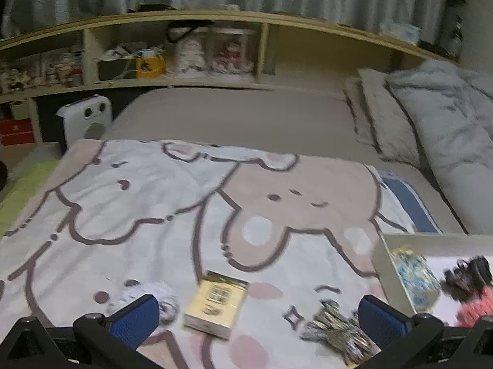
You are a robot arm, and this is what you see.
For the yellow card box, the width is 52 mm.
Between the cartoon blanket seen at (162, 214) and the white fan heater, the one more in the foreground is the cartoon blanket.
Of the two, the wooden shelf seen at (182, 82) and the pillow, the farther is the wooden shelf.
